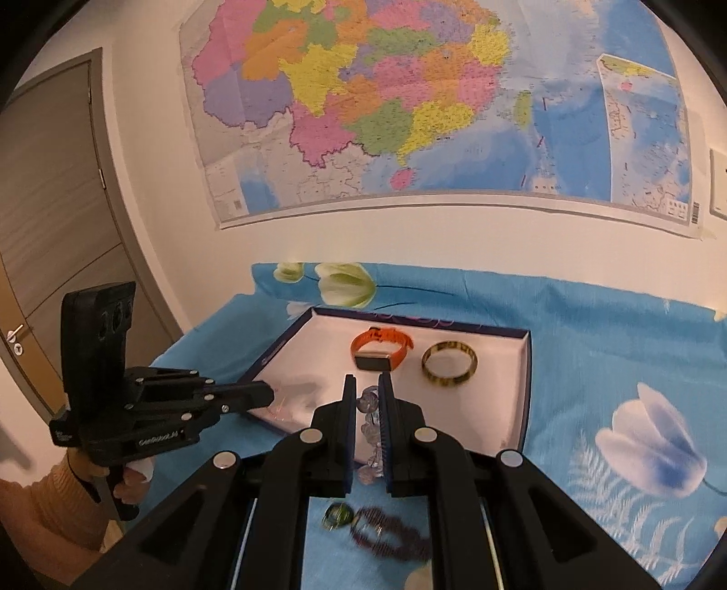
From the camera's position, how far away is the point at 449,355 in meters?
0.306

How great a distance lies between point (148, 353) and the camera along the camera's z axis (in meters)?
1.051

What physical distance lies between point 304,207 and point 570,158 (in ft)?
1.371

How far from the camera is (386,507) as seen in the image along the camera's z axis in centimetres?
18.2

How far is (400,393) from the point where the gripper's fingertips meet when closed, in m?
0.159

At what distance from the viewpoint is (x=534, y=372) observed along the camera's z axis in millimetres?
253

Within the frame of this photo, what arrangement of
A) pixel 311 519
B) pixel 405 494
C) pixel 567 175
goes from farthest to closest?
pixel 567 175 > pixel 311 519 > pixel 405 494

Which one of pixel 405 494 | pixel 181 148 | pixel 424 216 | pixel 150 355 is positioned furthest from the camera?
pixel 150 355

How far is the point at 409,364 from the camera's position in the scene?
30.8 cm

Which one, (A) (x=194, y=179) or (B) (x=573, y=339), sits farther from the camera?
(A) (x=194, y=179)

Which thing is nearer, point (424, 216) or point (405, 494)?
point (405, 494)

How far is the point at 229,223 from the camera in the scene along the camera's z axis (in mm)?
599

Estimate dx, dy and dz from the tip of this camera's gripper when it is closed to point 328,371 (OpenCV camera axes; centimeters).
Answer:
(-4.5, 3.2, 19.9)

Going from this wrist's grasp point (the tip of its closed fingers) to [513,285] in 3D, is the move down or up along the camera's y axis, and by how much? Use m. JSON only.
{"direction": "up", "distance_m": 0.074}

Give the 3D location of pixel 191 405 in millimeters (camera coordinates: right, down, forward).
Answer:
(-112, 59, 148)

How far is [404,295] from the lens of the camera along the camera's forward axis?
421 mm

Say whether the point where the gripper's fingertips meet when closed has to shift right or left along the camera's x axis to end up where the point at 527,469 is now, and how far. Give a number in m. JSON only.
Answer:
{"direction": "right", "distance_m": 0.044}

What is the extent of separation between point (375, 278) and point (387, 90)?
0.938 feet

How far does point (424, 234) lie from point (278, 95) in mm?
342

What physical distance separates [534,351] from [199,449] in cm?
40.5

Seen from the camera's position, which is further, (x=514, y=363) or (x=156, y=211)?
(x=156, y=211)

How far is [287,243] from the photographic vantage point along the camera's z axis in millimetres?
532

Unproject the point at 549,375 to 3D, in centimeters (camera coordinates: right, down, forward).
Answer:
(19.5, 6.5, 24.4)

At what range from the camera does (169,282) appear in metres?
1.094

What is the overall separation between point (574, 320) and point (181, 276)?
48.31 inches

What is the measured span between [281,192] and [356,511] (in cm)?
49.8

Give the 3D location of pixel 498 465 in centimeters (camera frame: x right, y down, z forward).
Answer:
(3.8, 4.3, 6.4)
